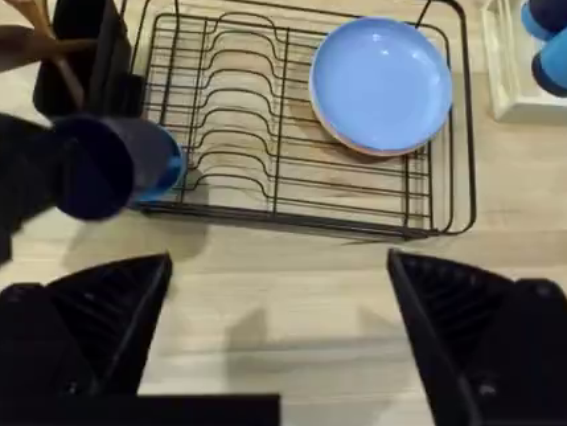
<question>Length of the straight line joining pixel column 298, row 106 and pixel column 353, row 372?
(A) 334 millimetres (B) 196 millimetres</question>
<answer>(A) 334 millimetres</answer>
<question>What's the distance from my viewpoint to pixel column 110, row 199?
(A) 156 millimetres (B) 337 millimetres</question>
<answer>(B) 337 millimetres</answer>
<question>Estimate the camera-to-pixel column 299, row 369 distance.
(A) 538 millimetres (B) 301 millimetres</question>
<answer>(A) 538 millimetres</answer>
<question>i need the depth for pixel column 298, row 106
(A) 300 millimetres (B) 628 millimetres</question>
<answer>(B) 628 millimetres</answer>
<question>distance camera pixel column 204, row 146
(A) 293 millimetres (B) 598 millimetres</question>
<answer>(B) 598 millimetres</answer>
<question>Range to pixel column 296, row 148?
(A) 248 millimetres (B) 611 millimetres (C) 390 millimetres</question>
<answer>(B) 611 millimetres</answer>
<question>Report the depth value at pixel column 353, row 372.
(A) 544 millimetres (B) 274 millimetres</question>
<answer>(A) 544 millimetres</answer>
